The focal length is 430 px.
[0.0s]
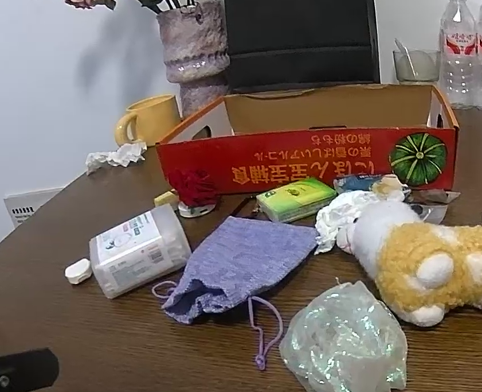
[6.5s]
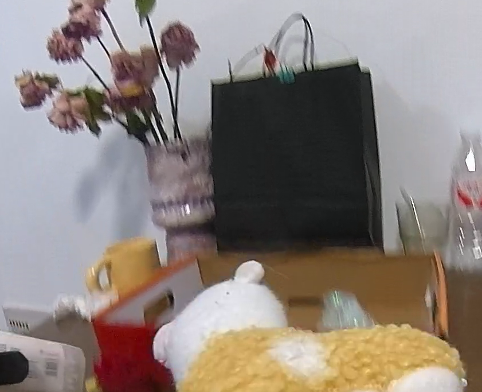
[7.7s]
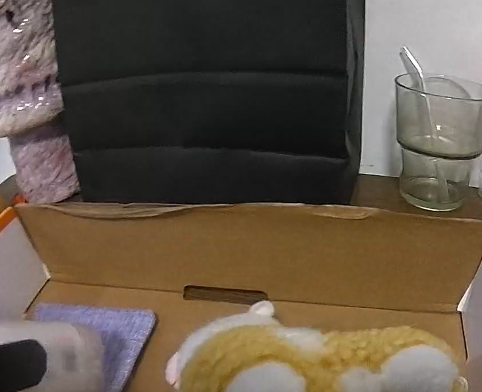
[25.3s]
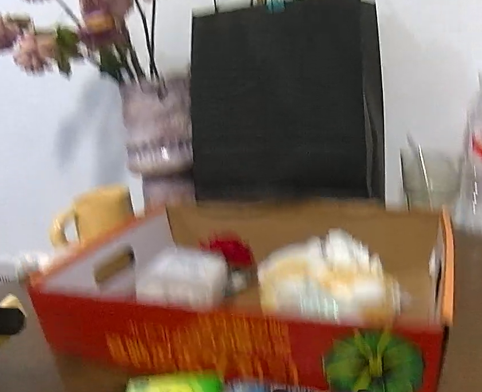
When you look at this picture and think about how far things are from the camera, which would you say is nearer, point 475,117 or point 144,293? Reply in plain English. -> Of point 475,117 and point 144,293, the lower depth value goes to point 144,293.
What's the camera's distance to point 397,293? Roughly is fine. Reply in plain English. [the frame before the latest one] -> Measured from the camera, point 397,293 is 242 millimeters away.
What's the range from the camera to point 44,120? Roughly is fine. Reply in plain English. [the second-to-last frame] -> The z-distance from the camera to point 44,120 is 397 millimeters.
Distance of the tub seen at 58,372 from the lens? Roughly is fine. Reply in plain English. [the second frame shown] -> The range from the camera to the tub seen at 58,372 is 248 millimeters.
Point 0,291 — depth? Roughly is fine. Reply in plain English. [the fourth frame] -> The depth of point 0,291 is 537 millimeters.
